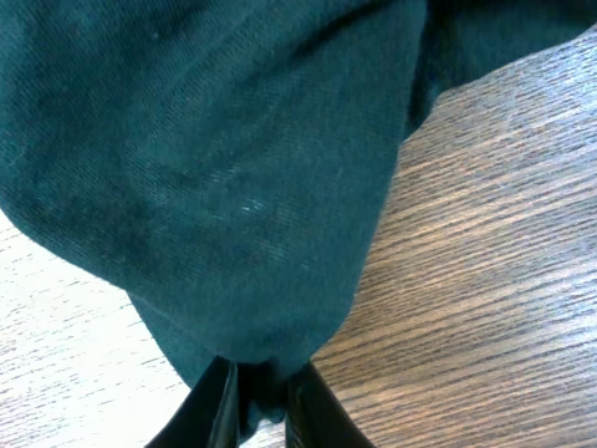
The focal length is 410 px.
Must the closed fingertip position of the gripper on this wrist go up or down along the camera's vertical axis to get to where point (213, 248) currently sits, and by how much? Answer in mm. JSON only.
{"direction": "up", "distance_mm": 29}

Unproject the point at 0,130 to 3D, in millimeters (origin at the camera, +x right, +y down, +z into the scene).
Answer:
(-53, -17, 67)

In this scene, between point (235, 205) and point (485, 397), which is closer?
point (235, 205)

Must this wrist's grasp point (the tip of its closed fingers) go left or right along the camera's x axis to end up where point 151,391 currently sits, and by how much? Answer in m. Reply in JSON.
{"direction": "left", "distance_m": 0.029}

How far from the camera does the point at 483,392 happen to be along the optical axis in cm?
10.1

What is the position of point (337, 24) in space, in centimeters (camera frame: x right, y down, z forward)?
(0.7, -3.5, 7.2)

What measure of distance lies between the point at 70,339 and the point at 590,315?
0.125m

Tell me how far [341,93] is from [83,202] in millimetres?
53

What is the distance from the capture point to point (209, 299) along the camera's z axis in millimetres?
82

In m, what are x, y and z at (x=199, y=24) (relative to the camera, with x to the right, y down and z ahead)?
(-0.018, -0.036, 0.071)

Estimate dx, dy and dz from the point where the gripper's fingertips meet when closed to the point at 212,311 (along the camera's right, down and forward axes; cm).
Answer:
(-0.9, -1.6, -1.2)

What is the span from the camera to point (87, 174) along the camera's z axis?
73mm

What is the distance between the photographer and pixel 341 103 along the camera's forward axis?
0.075m

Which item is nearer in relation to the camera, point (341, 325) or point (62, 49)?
point (62, 49)

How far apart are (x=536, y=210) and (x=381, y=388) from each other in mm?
55

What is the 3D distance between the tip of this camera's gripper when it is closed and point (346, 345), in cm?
2.1

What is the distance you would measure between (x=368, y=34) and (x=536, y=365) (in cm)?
8.5

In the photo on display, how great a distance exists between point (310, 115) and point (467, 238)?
0.047 metres

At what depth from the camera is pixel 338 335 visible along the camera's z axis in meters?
0.099

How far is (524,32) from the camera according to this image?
0.083 meters

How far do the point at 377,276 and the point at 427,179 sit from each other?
0.025m

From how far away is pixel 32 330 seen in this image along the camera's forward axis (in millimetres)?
98

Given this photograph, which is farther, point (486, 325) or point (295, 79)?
point (486, 325)

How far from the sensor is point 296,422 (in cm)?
6.7

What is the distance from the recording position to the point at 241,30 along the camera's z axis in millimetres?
70
